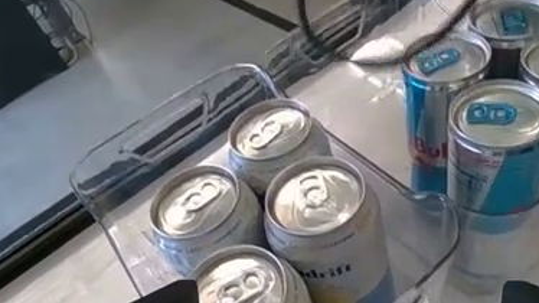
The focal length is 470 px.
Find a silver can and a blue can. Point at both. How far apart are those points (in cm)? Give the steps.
Silver can: pixel (206, 212), depth ≈ 27.1 cm
Blue can: pixel (447, 67), depth ≈ 27.4 cm
Offset in the image plane ≈ 16.5 cm
Depth offset = 27.4 - 27.1 = 0.3 cm
Distance = sqrt(offset in the image plane^2 + depth offset^2) = sqrt(16.5^2 + 0.3^2) = 16.5 cm
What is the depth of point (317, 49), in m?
0.54
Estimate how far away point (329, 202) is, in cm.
25.4
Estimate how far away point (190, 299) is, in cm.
10.2
